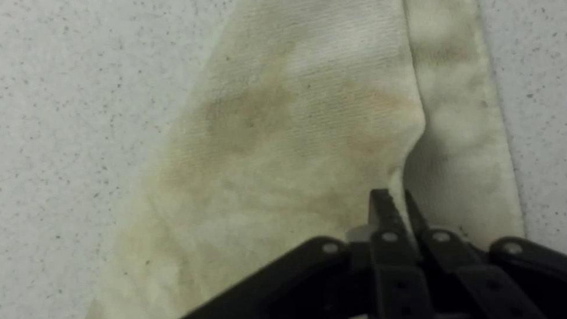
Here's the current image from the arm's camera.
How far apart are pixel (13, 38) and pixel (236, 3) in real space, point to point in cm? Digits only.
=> 12.6
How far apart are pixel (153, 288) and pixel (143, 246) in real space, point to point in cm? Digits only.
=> 2.5
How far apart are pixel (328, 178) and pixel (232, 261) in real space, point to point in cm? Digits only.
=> 7.0
